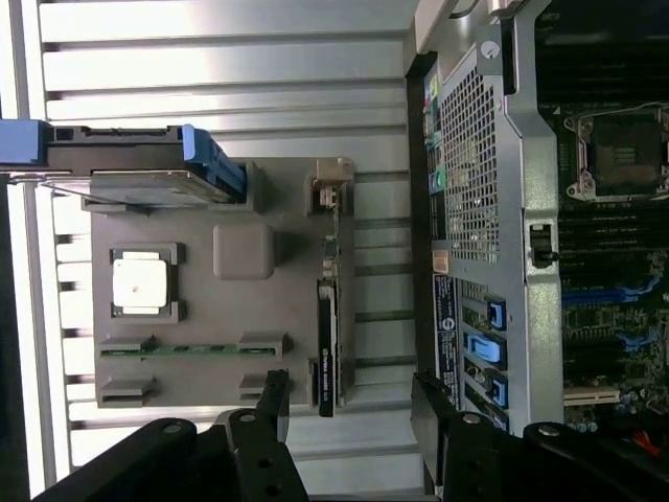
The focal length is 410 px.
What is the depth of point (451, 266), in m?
0.294
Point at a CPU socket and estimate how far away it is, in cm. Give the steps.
Position in the image: (623, 167)
Edge pixels: (616, 110), (619, 201)
Apparent span = √((619 − 616)² + (201 − 110)²) = 91 px
Physical span ≈ 7.5 cm
Depth = focal length × physical span / apparent span = 410 × 7.5 / 91 = 33.8 cm
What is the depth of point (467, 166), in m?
0.252
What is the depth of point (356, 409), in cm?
36.0
